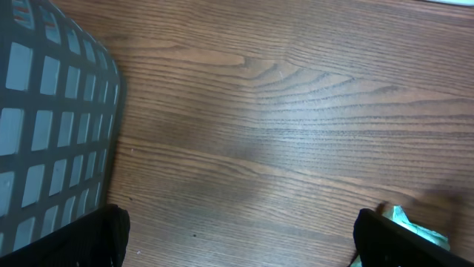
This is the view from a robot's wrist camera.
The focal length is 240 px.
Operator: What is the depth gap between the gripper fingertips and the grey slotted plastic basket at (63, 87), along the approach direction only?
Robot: 9.2 cm.
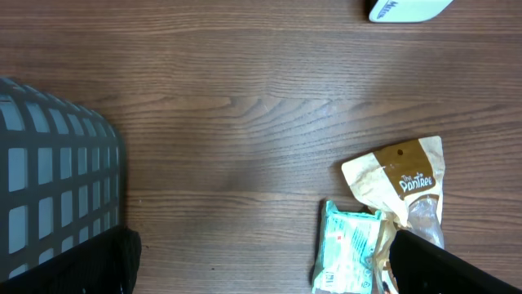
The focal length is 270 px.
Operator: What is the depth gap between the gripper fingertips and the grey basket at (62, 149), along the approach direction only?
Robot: 10.5 cm.
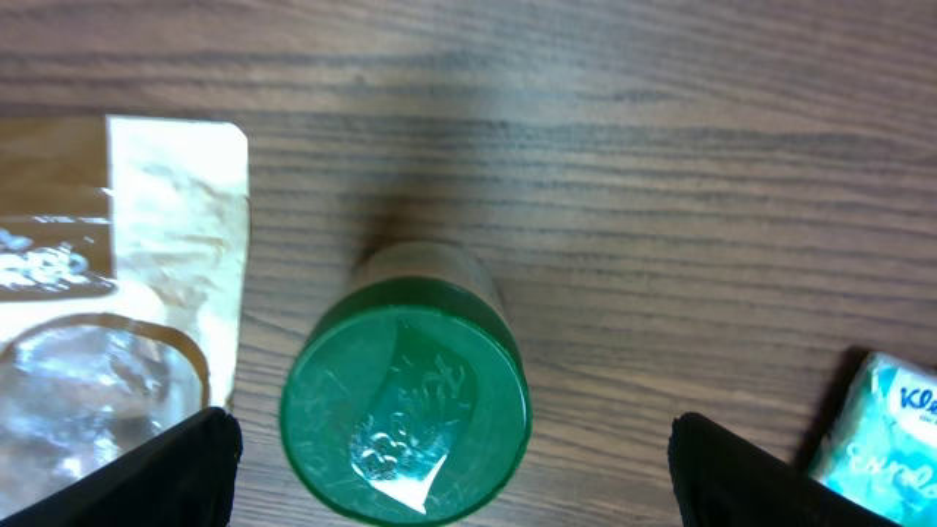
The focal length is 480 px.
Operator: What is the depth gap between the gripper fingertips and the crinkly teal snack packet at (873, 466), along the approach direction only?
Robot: 7.3 cm.
